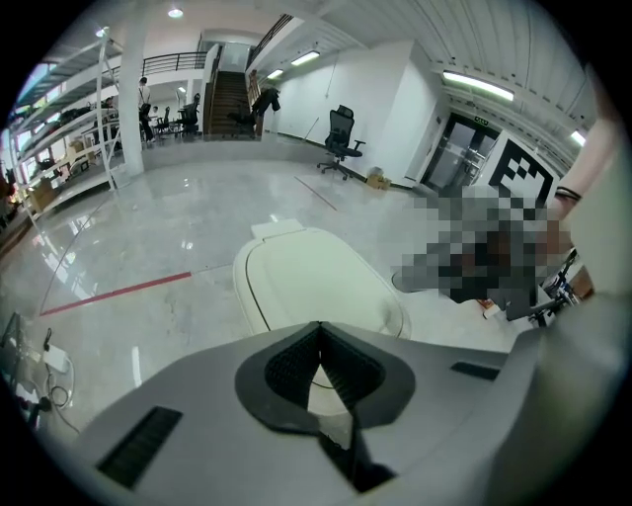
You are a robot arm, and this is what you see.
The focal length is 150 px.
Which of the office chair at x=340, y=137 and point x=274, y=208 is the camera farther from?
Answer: The office chair at x=340, y=137.
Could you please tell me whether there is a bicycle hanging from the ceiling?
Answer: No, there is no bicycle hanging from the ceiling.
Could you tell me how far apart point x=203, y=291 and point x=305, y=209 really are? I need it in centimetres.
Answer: Around 94 cm.
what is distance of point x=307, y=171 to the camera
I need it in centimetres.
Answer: Around 214 cm.
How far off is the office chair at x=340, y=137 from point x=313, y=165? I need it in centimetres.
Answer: Around 70 cm.
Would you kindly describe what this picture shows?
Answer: A fisheye view over a gripper shows a pale, rounded lidded object on a glossy grey floor in a large white indoor space with a staircase, shelving and a black office chair.
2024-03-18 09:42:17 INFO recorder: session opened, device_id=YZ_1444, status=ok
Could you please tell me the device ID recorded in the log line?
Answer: The device ID in the log line is YZ_1444.
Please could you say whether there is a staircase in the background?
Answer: Yes, there is.
